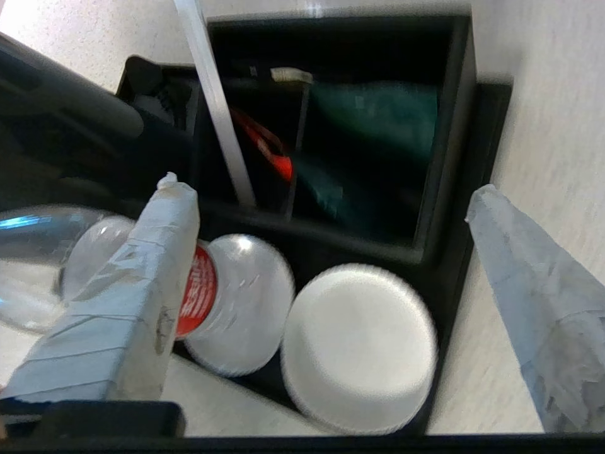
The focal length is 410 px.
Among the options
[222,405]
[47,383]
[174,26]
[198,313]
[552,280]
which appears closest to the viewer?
[47,383]

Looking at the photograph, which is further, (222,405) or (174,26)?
(174,26)

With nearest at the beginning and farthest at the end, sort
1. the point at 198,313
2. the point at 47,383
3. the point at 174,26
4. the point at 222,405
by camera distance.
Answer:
1. the point at 47,383
2. the point at 198,313
3. the point at 222,405
4. the point at 174,26

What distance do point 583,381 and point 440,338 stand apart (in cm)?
18.1

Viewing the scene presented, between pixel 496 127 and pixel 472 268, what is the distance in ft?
0.298

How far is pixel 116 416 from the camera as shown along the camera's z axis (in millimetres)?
61

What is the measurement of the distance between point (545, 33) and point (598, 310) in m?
0.253

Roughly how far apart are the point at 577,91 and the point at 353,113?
14.5cm

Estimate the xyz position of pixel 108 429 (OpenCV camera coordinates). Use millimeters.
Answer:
(-29, 30, 59)

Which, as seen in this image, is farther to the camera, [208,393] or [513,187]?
[208,393]

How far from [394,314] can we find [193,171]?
0.168m

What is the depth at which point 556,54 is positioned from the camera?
0.258 meters

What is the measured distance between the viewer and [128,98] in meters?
0.400

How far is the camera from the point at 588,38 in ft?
0.825

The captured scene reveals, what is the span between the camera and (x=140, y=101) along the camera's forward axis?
388mm

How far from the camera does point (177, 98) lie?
379mm

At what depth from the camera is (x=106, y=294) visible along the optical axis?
84mm

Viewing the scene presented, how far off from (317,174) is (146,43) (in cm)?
29.4

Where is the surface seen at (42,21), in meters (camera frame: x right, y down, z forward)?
(-0.335, -0.264, 0.515)

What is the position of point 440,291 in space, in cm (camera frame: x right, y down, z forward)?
(8.6, 4.1, 25.3)

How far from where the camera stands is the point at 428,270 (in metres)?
0.258

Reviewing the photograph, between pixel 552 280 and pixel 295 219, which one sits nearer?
pixel 552 280

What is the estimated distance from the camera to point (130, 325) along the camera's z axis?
7.7cm
